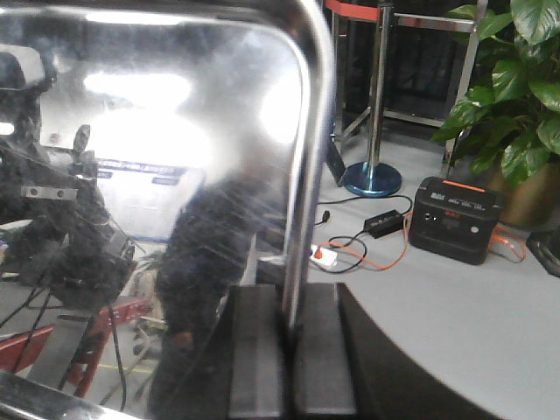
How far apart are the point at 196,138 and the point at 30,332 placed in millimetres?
114

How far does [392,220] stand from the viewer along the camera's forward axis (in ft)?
6.126

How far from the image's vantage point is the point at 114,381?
0.569 feet

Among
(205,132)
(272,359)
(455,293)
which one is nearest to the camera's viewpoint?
(272,359)

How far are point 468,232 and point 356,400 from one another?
1.685 m

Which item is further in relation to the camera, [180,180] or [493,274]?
[493,274]

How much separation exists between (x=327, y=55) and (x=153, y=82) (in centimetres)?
7.3

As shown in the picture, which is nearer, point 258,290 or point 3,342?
point 258,290

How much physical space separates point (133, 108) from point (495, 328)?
4.939 ft

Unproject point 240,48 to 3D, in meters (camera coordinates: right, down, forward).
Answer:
(-0.015, -0.055, 0.160)

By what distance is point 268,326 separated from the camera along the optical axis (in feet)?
0.330

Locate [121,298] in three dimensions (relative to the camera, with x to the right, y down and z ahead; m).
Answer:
(-0.063, 0.041, 0.172)

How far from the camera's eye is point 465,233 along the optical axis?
1625 mm

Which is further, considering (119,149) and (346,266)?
(346,266)

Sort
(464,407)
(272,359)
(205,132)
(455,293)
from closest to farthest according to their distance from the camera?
1. (464,407)
2. (272,359)
3. (205,132)
4. (455,293)

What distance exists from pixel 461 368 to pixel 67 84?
4.526ft

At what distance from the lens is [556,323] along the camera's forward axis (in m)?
1.214

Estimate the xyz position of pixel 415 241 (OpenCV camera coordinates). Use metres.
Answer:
(0.539, 0.177, 1.729)

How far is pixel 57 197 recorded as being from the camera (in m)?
0.169

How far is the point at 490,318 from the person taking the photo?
1.429 metres

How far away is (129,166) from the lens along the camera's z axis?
0.564ft

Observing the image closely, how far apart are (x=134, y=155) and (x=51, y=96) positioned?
4.8 centimetres

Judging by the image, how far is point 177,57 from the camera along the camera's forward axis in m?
0.166
